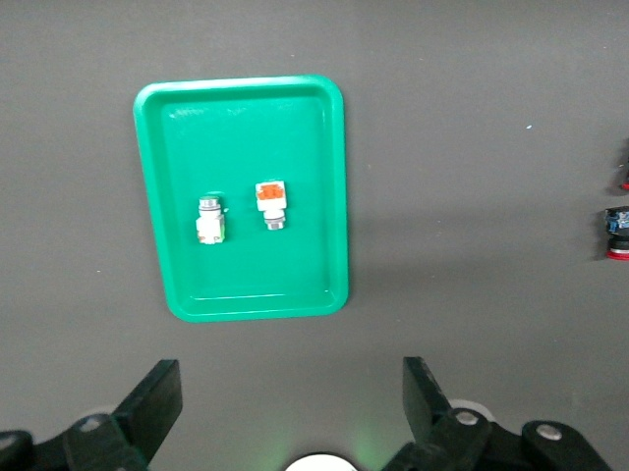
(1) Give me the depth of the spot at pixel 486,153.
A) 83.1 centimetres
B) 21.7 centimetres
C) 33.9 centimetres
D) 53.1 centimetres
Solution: D) 53.1 centimetres
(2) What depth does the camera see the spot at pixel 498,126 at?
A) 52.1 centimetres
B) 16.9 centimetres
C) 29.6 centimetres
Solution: A) 52.1 centimetres
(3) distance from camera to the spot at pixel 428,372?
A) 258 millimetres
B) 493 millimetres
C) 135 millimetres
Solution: C) 135 millimetres
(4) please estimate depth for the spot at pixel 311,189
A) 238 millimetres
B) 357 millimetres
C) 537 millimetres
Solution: C) 537 millimetres
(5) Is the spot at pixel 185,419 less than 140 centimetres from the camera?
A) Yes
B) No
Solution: A) Yes
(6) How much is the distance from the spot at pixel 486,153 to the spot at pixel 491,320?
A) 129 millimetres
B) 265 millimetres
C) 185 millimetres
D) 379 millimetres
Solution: B) 265 millimetres
